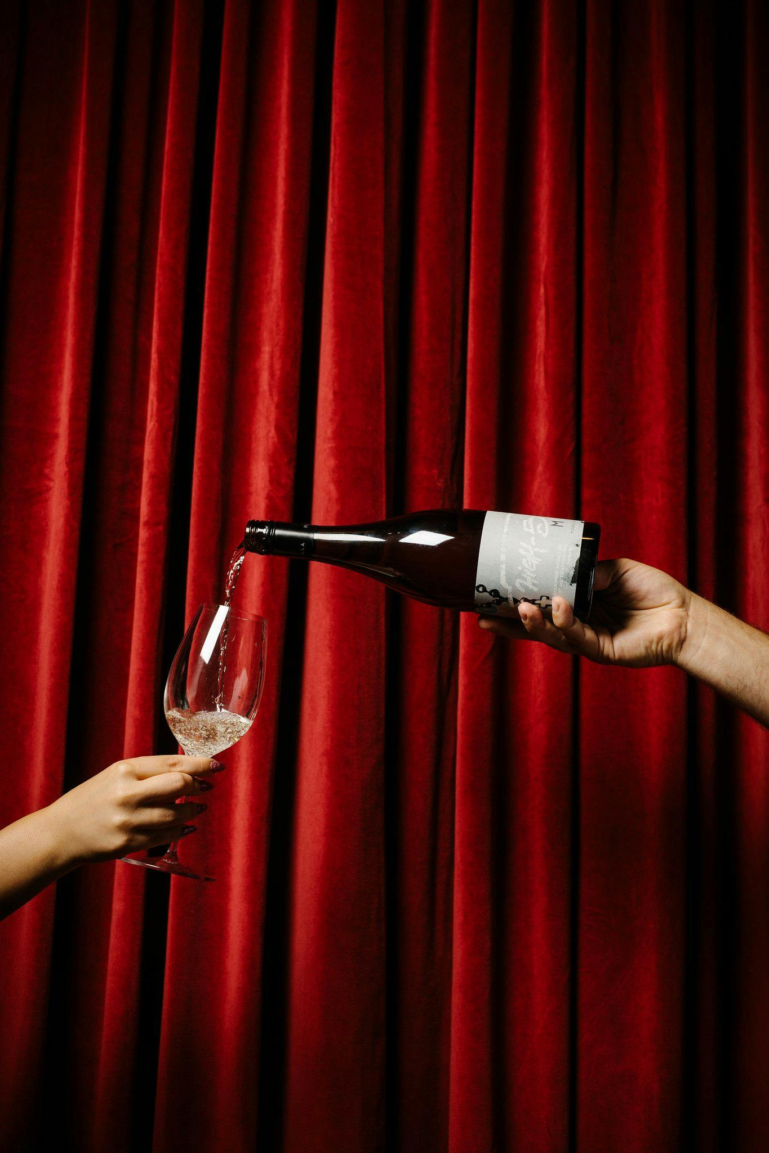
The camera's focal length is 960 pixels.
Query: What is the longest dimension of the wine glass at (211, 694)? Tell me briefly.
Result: Looks like 0.220 metres.
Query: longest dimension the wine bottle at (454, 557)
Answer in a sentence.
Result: It comes to about 0.304 metres.
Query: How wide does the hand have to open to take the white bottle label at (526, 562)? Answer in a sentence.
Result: That'd be about 0.100 metres.
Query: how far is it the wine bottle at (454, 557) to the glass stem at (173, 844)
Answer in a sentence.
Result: My estimate is 0.350 metres.
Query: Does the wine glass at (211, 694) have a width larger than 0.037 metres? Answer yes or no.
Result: Yes.
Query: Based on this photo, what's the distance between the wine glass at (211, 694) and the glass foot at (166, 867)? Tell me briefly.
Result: Close to 0.139 metres.
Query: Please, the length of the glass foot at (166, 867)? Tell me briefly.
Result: Estimated 0.076 metres.
